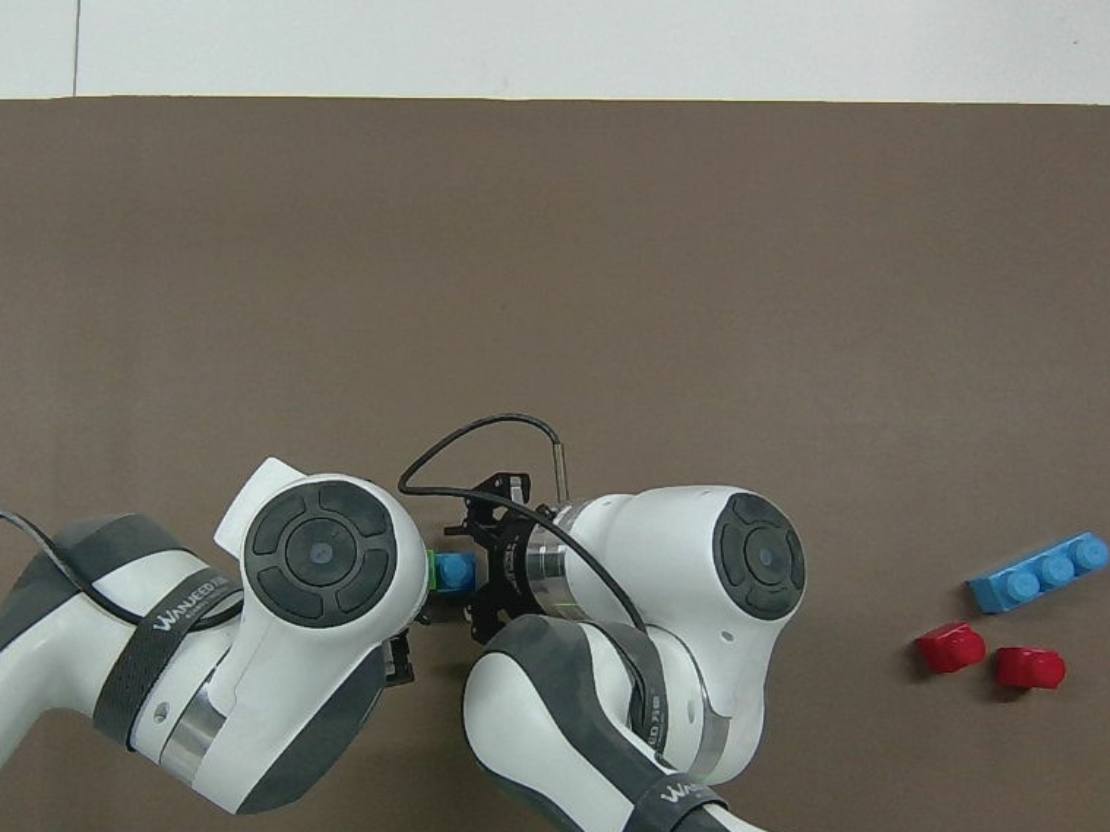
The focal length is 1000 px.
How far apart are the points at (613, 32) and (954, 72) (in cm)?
31.0
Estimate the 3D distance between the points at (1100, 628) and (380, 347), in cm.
65.8
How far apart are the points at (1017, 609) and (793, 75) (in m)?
0.508
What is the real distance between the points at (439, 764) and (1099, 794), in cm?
55.3
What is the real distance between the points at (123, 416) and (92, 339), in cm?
7.2
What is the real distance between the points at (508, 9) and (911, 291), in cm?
44.4
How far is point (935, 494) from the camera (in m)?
0.856
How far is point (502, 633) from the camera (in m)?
0.548
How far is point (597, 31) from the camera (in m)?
0.912
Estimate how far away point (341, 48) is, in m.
0.909
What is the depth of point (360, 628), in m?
0.457
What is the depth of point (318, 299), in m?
0.883
